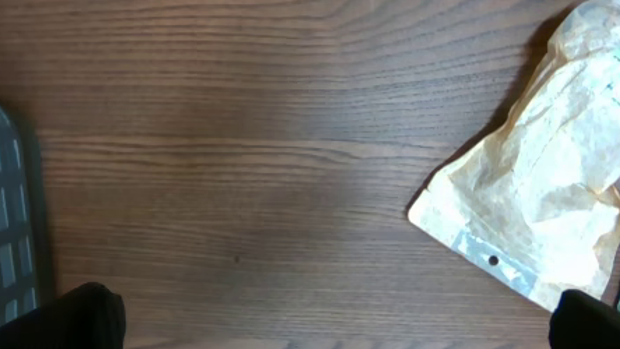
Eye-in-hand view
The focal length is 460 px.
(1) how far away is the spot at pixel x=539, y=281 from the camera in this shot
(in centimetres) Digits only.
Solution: 34.4
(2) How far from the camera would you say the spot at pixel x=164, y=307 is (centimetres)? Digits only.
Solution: 37.7
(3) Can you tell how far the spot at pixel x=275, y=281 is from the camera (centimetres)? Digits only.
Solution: 37.2
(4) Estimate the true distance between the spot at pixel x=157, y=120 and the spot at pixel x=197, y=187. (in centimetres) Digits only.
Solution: 6.2
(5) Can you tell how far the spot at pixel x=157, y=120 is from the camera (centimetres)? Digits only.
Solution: 36.5
